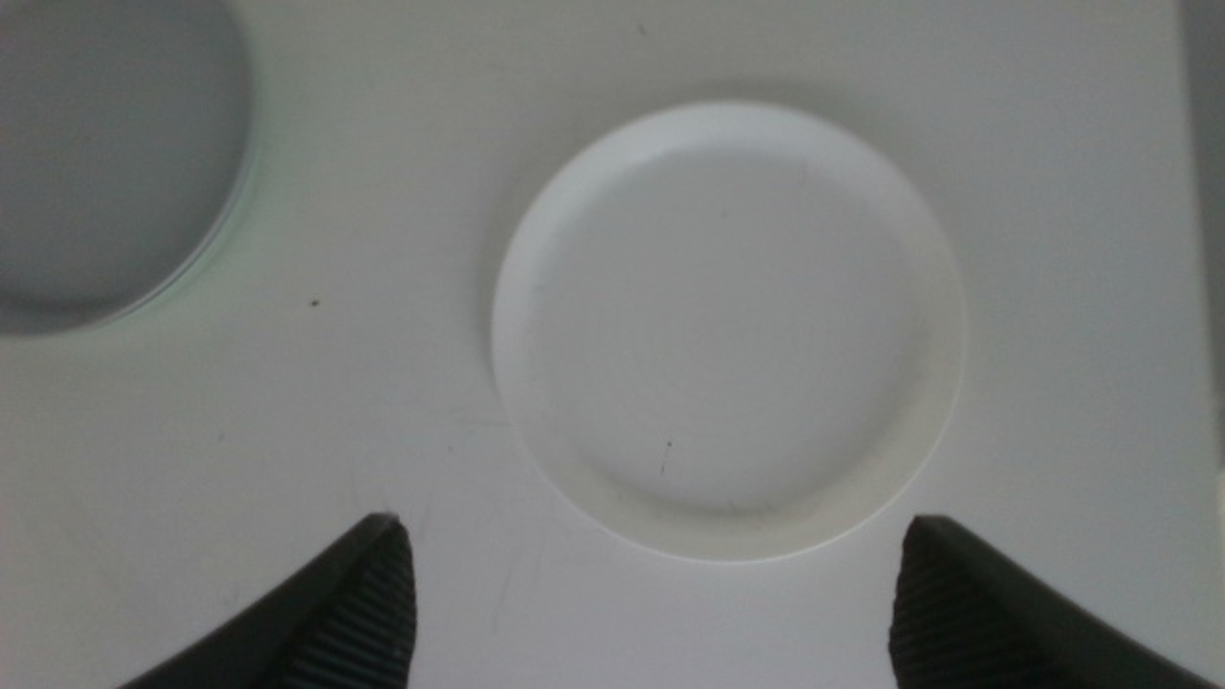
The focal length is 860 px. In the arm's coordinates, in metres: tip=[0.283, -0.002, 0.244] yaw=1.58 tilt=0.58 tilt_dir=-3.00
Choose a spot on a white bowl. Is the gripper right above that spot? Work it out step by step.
White bowl: at (728, 355)
Where the gripper would land: (680, 561)
Gap right in the image ≈ 0.021 m
Gap up in the image ≈ 0.082 m
Image right, in the arm's axes = (cos(yaw), sin(yaw)) = (cos(1.58), sin(1.58)) = (-0.009, 1.000)
Image up, in the arm's axes = (-sin(yaw), cos(yaw)) = (-1.000, -0.009)
Move = gap right × image right + gap up × image up = 0.021 × (-0.009, 1.000) + 0.082 × (-1.000, -0.009) = (-0.082, 0.020) m
Goal = tip + move = (0.283, -0.002) + (-0.082, 0.020) = (0.201, 0.018) m
Length of the move = √((-0.082)² + 0.020²) = 0.084 m
Lined up (within 0.02 m)? 0.084 ≥ 0.02, so no
